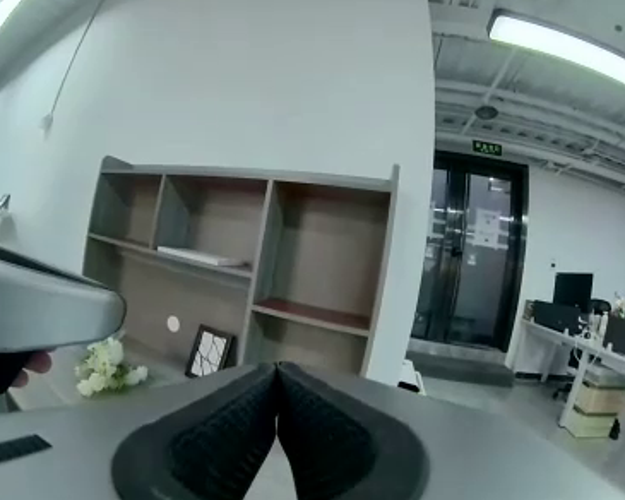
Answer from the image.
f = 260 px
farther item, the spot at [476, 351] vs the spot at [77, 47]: The spot at [476, 351]
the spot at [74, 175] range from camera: 3 ft
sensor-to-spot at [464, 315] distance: 10 ft
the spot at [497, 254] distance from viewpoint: 10 ft
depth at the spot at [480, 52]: 5 ft
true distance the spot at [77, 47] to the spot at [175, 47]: 3 ft
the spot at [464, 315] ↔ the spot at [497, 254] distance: 3 ft
